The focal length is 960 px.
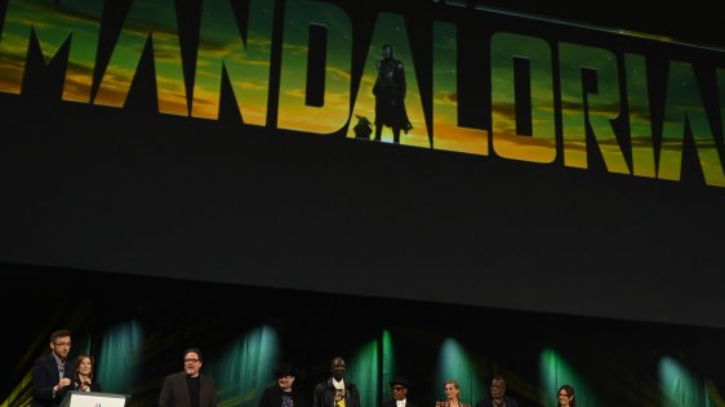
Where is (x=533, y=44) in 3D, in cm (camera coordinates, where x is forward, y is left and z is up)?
(855, -152, 142)

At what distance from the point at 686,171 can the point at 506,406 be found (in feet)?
8.74

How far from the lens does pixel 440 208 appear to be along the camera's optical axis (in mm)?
7822

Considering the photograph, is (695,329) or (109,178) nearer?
(109,178)

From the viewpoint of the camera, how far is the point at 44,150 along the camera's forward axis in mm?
7097

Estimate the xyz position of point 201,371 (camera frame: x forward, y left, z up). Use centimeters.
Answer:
(847, 143, -150)

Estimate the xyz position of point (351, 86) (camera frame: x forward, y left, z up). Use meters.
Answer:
(7.96, 0.09, 0.97)

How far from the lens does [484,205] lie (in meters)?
7.95

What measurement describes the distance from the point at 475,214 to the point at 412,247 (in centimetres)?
65

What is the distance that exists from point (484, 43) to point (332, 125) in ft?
5.38

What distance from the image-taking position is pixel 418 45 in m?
8.21

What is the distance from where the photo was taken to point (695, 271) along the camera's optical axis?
819 cm

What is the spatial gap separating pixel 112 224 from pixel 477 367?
3922 millimetres

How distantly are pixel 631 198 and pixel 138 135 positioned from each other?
419 cm

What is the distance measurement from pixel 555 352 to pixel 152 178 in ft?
14.7

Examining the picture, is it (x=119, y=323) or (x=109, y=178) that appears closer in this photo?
(x=109, y=178)

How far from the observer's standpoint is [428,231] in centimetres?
774

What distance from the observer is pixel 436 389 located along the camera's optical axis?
29.6 ft

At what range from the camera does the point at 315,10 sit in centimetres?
806

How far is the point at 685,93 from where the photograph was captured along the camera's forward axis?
8.76m
